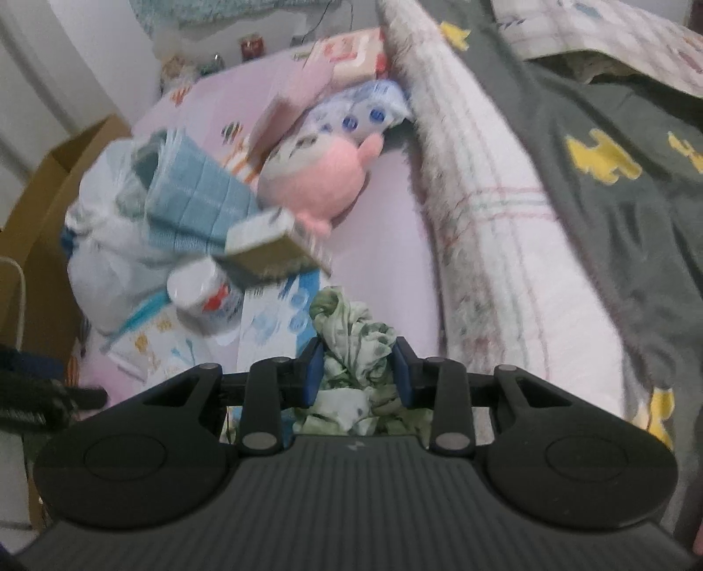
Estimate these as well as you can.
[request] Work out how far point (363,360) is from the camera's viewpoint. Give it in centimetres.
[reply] The camera is 12.3 centimetres from point (363,360).
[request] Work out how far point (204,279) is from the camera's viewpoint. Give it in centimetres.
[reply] The camera is 23.2 centimetres from point (204,279).
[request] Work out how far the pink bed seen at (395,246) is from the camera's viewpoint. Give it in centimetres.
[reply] The camera is 24.8 centimetres from the pink bed seen at (395,246).
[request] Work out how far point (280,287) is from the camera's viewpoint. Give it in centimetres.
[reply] The camera is 25.4 centimetres from point (280,287).
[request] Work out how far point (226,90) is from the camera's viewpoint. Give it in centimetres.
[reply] The camera is 51.0 centimetres from point (226,90).
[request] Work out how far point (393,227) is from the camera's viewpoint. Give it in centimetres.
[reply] The camera is 25.5 centimetres from point (393,227).
